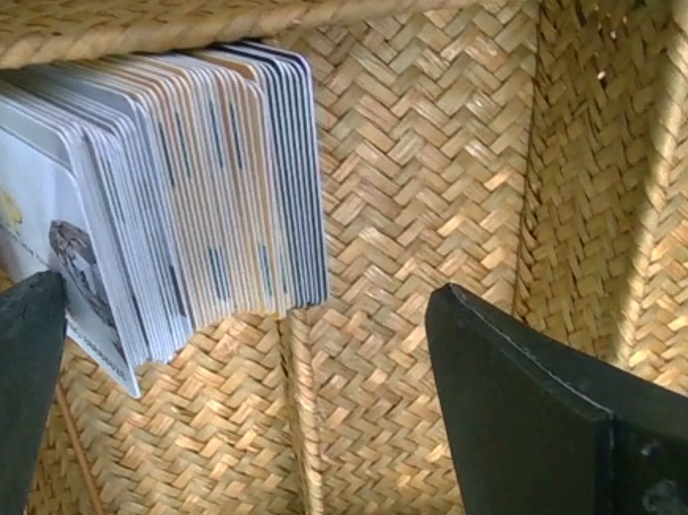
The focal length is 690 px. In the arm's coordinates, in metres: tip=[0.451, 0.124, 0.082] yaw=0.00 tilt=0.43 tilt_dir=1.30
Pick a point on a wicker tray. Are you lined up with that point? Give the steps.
Wicker tray: pixel (685, 247)
Spot straight below the gripper: (244, 286)
Error right in the image ≈ 0.163 m
Error up in the image ≈ -0.037 m, after correcting for the viewing angle (in raw pixels, the point is above the landing spot)
Image right, in the arm's axes = (cos(yaw), sin(yaw)) = (cos(0.00), sin(0.00)) = (1.000, 0.000)
Image up, in the arm's axes = (-sin(yaw), cos(yaw)) = (0.000, 1.000)
Move = error right × image right + error up × image up = 0.163 × (1.000, 0.000) + (-0.037) × (0.000, 1.000) = (0.163, -0.037) m
New position = tip + move = (0.451, 0.124) + (0.163, -0.037) = (0.614, 0.087) m
Distance to move = √(0.163² + (-0.037)²) = 0.167 m
Lined up (within 0.02 m)? 0.167 ≥ 0.02, so no
